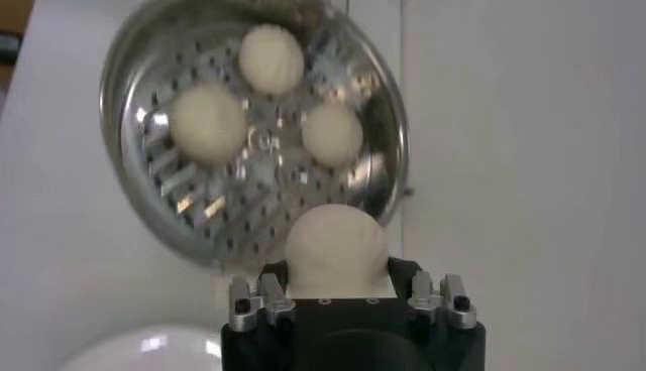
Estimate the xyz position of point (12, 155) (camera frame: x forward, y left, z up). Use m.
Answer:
(0.398, 0.378, 0.043)

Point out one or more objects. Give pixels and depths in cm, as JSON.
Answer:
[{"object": "steamer", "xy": [141, 213], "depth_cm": 29.8}]

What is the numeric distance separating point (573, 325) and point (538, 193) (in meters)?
0.157

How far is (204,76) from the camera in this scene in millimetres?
360

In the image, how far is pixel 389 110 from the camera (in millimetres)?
381

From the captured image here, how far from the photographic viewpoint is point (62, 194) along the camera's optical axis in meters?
0.410

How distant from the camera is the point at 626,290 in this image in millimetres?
332

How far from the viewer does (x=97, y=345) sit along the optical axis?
14.82 inches

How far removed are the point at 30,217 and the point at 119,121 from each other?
220mm

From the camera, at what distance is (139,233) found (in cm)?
43.6

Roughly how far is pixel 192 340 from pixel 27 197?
0.866ft

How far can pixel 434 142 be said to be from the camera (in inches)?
23.49

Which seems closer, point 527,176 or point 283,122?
point 283,122

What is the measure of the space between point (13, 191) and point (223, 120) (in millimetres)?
294

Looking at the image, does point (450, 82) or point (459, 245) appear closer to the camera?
point (459, 245)

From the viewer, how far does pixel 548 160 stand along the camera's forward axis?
0.416 m

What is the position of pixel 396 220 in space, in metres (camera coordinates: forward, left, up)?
(0.614, -0.130, -0.053)

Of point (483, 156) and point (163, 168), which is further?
point (483, 156)
